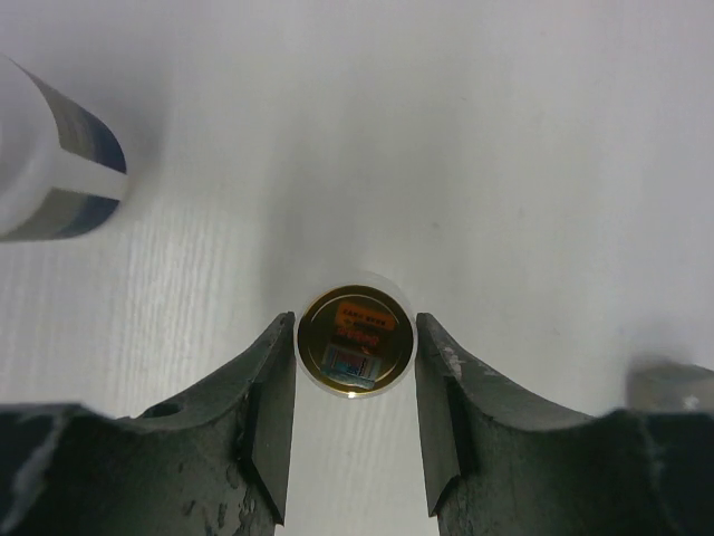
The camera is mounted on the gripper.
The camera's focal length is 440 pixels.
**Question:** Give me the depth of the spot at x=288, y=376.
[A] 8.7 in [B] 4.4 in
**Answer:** [B] 4.4 in

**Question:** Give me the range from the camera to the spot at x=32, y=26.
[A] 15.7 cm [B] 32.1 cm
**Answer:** [A] 15.7 cm

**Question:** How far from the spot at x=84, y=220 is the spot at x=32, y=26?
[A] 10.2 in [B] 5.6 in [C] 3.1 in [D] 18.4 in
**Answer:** [C] 3.1 in

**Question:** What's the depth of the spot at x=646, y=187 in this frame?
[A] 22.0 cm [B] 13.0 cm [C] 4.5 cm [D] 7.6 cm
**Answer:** [A] 22.0 cm

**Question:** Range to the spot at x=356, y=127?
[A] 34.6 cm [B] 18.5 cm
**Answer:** [B] 18.5 cm

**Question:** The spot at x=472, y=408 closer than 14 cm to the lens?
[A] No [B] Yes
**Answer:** [B] Yes

